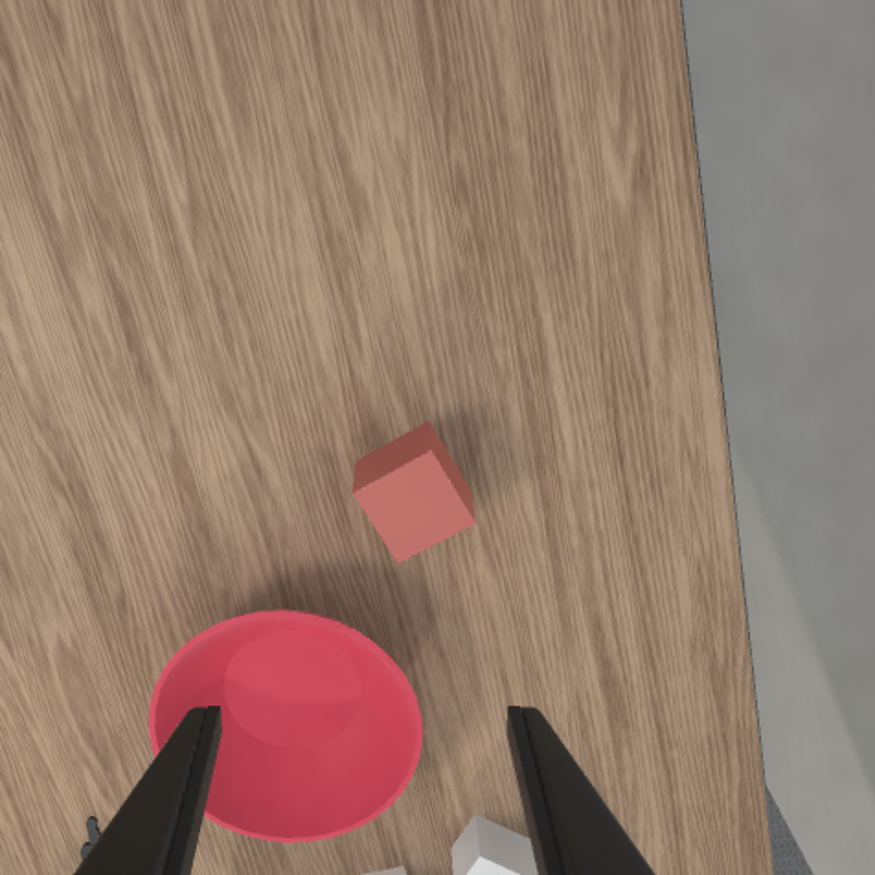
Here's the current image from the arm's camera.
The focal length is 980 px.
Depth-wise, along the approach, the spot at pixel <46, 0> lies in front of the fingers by 33.4 cm.
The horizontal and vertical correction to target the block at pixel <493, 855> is 6.9 cm to the right and 30.0 cm down.
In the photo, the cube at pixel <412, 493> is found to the right of the gripper.
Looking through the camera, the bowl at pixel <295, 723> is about 52.6 cm away.
